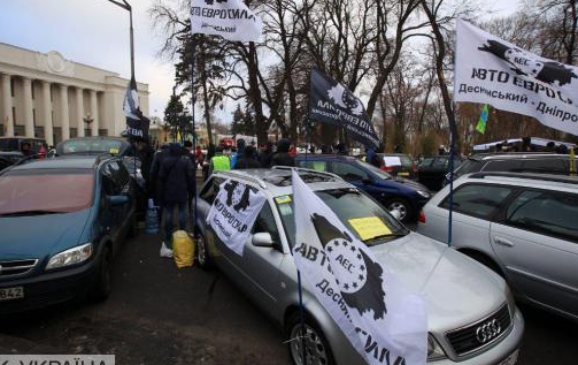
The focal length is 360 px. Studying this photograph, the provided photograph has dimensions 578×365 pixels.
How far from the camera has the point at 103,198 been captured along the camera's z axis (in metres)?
4.94

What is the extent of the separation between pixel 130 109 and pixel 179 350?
781 centimetres

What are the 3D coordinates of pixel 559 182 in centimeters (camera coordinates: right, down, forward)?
(288, 0, 377)

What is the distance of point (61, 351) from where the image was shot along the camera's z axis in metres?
3.37

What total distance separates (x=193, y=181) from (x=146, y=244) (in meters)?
1.56

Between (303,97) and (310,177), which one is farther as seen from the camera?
(303,97)

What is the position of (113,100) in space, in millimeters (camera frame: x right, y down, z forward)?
(-33851, -15777, 68556)

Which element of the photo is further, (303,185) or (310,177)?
(310,177)

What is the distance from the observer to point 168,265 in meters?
5.71

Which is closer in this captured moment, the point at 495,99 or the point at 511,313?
the point at 511,313

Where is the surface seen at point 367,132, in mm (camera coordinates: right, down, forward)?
(1486, -944, 6727)

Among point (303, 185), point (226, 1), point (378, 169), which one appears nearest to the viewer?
point (303, 185)

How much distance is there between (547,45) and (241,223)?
2183cm

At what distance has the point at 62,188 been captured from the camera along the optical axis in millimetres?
4717

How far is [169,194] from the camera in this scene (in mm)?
6280

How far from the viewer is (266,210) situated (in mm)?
3742

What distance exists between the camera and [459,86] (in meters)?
4.38

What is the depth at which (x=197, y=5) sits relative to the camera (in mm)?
6366

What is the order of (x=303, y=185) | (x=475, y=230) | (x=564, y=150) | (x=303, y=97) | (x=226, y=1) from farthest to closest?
(x=303, y=97) > (x=564, y=150) > (x=226, y=1) > (x=475, y=230) > (x=303, y=185)

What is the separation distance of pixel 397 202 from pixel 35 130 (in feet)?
209

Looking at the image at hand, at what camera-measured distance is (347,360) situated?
2.48 m

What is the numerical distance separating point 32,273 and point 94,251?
644 millimetres

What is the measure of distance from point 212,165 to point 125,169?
200 centimetres
